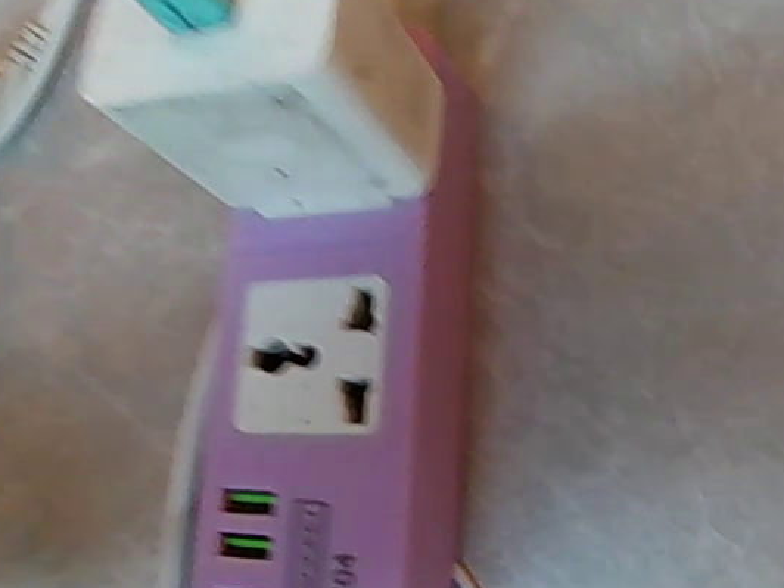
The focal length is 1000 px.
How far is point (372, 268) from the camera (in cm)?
20.9
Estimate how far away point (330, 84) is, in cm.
17.1
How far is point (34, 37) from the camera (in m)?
0.354
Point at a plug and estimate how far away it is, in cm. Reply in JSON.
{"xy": [305, 105], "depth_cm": 17.4}
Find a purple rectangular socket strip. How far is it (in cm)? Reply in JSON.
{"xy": [326, 540], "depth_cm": 19.2}
